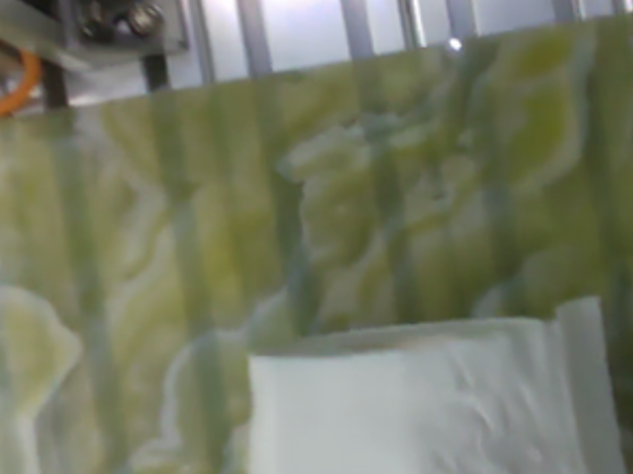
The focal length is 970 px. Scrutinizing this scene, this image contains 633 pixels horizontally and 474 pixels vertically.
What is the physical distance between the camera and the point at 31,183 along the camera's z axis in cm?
37.9

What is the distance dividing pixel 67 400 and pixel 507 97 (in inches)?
7.98

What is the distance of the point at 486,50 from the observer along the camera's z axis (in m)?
0.362

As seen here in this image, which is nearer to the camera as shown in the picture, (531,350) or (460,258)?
(531,350)

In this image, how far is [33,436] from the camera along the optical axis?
37.8 cm

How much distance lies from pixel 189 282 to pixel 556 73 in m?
0.160

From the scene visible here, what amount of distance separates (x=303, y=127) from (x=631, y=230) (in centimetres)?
13.0

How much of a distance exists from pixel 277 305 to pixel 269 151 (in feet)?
0.193

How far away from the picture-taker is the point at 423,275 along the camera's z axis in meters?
0.364

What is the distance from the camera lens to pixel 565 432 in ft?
0.931

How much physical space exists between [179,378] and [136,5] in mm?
141

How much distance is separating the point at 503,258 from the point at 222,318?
0.358ft

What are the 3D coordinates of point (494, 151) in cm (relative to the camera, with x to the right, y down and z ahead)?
(6.7, -3.2, 36.2)

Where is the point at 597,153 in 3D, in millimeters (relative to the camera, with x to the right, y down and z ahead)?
(106, -31, 358)

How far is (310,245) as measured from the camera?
368mm

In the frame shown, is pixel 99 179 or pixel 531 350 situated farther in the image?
pixel 99 179

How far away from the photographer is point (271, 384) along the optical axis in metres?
0.285

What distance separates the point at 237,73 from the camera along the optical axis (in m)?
0.373

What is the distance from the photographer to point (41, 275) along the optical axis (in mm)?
378

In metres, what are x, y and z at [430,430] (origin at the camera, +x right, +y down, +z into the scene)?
(0.031, 0.053, 0.265)
